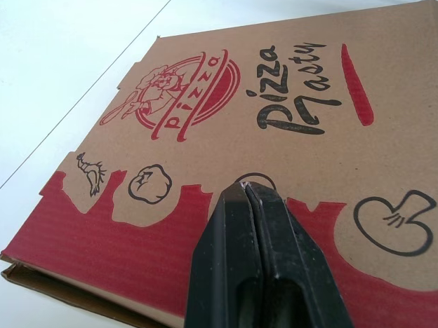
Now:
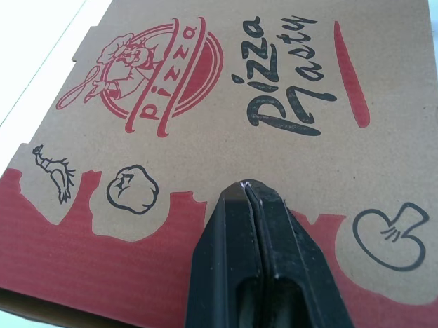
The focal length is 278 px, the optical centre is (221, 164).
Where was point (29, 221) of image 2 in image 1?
[63, 214]
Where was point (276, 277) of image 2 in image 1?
on the gripper
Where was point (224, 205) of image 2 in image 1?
on the gripper
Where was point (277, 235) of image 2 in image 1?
on the gripper
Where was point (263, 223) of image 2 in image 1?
on the gripper
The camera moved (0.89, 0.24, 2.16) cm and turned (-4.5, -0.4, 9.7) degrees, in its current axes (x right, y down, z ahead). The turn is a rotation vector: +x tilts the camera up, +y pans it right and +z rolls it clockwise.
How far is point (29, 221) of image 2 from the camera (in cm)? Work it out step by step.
In image 1: (63, 214)
Lens distortion: small
Corrected for the turn = (63, 214) rotated by (4.5, 0.4, -9.7) degrees = (76, 217)
Disparity in x = 76 - 29 = 47 px
Pixels from centre = 76 - 221 = -145 px
Depth = (focal length · move right - pixels from centre · move ahead) / disparity = (278 · 0.89 - (-145) · 2.16) / 47 = (247.42 - (-313.2)) / 47 = 560.62 / 47 = 11.9 cm
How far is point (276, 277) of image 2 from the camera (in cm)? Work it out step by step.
In image 1: it moves with the camera, so can't triangulate
Estimated depth ≈ 5.7 cm
